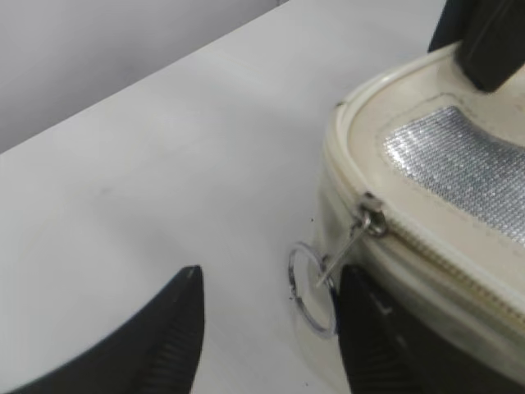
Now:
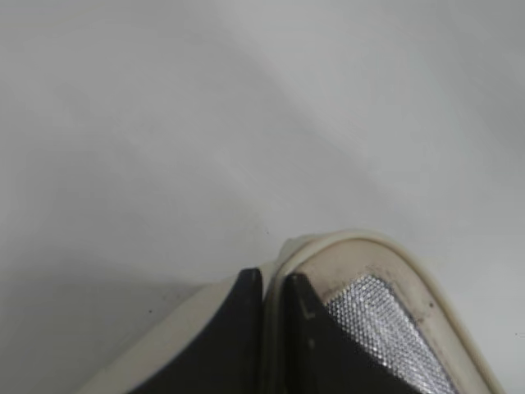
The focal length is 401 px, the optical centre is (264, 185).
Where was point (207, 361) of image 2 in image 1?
on the gripper
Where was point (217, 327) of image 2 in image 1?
on the gripper
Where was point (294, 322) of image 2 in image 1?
on the gripper
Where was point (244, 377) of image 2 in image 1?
on the gripper
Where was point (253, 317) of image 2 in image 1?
on the gripper
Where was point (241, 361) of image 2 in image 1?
on the gripper
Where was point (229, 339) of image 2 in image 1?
on the gripper
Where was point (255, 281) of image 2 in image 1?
on the gripper
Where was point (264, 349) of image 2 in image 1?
on the gripper
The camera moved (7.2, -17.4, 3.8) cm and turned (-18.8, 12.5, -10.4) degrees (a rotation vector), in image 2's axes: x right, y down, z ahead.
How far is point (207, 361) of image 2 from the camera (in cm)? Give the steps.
In image 1: it moves with the camera, so can't triangulate
Estimated depth ≈ 7.1 cm
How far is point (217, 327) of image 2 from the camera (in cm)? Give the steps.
In image 1: it moves with the camera, so can't triangulate
Estimated depth ≈ 8.3 cm
